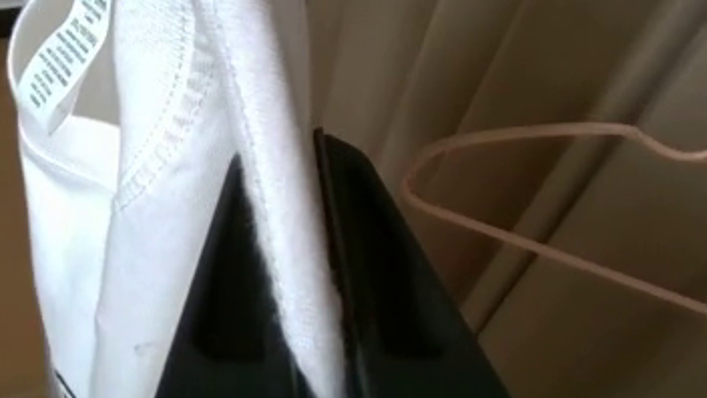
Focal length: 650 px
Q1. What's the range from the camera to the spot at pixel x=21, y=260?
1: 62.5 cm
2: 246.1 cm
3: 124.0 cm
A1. 3

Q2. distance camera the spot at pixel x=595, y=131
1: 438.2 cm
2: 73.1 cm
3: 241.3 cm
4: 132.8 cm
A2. 2

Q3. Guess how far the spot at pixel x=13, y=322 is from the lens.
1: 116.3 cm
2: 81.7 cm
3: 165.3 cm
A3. 1

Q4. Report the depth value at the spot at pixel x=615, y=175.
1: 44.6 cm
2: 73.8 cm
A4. 2

